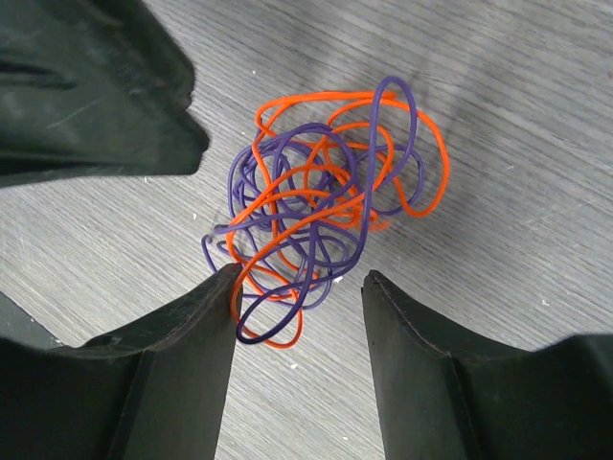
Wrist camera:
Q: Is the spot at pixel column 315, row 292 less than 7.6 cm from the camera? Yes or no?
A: no
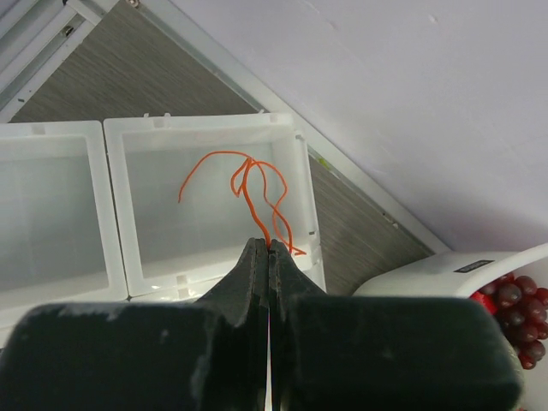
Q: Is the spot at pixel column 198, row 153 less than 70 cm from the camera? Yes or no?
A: yes
